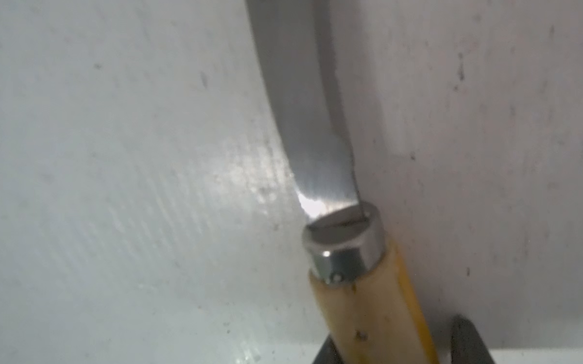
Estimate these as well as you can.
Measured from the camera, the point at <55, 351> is 13 centimetres away.
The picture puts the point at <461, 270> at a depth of 7 centimetres.
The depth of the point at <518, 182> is 6 centimetres.
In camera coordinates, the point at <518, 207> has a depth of 6 centimetres.
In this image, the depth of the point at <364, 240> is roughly 6 centimetres.
